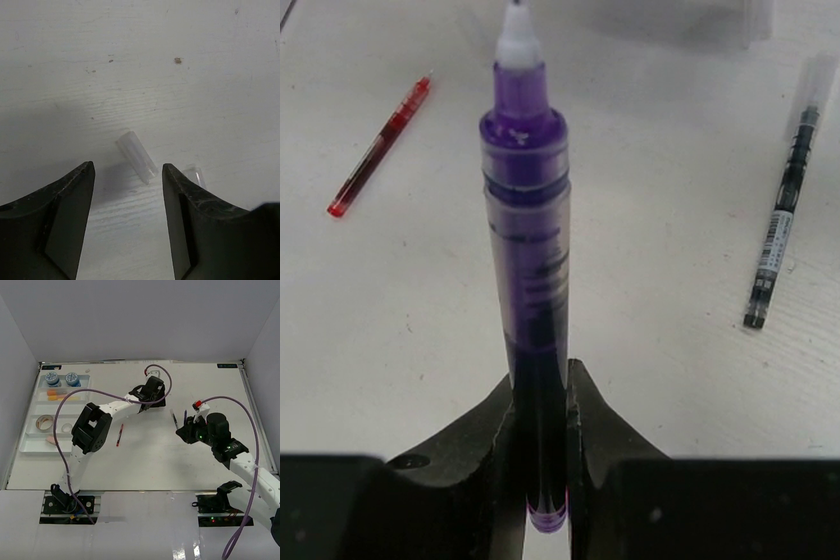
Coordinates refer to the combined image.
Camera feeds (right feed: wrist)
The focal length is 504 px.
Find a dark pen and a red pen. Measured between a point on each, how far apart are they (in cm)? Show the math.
Dark pen: at (785, 216), depth ≈ 24.1 cm
Red pen: at (376, 144), depth ≈ 34.6 cm
Difference across the image ≈ 24.9 cm
Depth difference = 34.6 - 24.1 = 10.5 cm
Straight-line distance = √(difference across the image² + depth difference²) = √(24.9² + 10.5²) = 27.0 cm
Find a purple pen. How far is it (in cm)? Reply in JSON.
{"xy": [525, 255], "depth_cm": 6.5}
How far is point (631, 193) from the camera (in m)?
0.281
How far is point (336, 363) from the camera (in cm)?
33.7
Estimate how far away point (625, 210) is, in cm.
28.0
